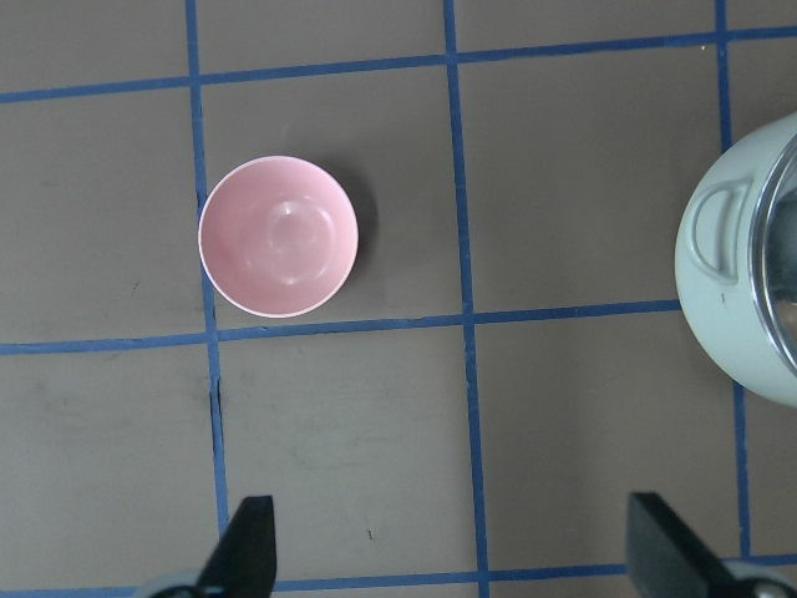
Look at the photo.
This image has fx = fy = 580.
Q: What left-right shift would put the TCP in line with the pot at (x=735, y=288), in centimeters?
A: 22 centimeters right.
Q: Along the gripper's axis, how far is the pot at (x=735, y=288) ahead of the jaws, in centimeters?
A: Still 25 centimeters.
